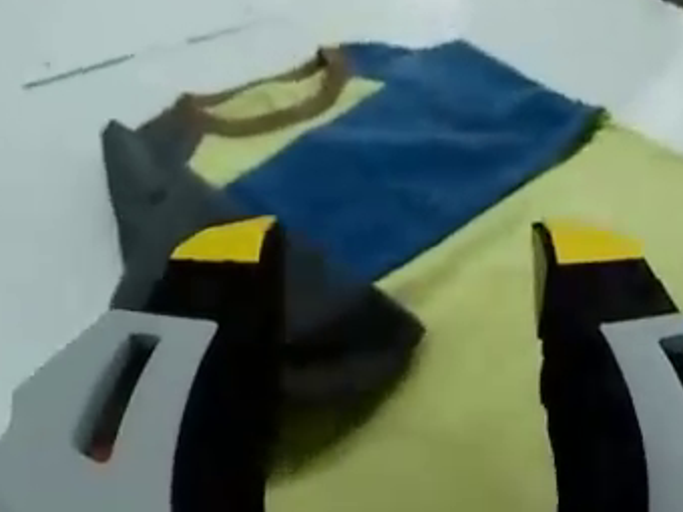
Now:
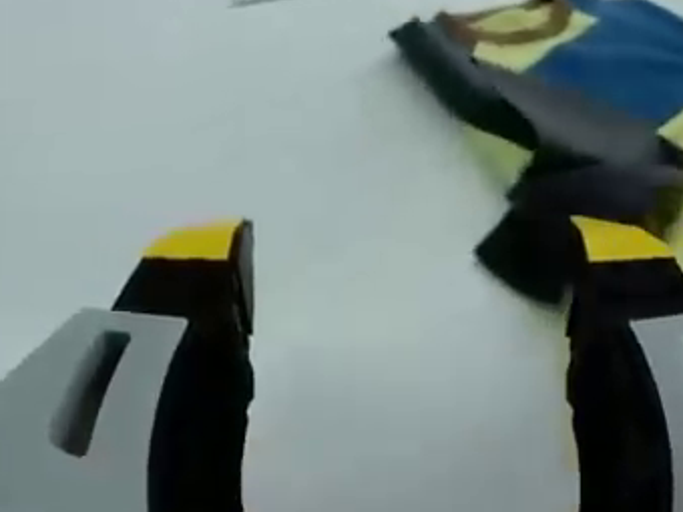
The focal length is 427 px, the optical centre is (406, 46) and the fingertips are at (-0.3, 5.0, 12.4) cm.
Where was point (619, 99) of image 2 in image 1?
[342, 229]
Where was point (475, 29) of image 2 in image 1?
[210, 115]
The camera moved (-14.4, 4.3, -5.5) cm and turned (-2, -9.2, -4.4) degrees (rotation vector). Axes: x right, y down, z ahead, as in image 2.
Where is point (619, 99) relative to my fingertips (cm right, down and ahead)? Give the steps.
Match in image 1: (342, 229)
Lens distortion: too large to triangulate
Depth ≈ 26.4 cm
Right of the camera ≈ 14.6 cm
Down from the camera ≈ 3.6 cm
From the fingertips = (right, down, depth) - fingertips = (14.6, 3.6, 26.4) - (-0.3, 5.0, 12.4) = (14.9, -1.4, 14.0) cm
Between the fingers? no
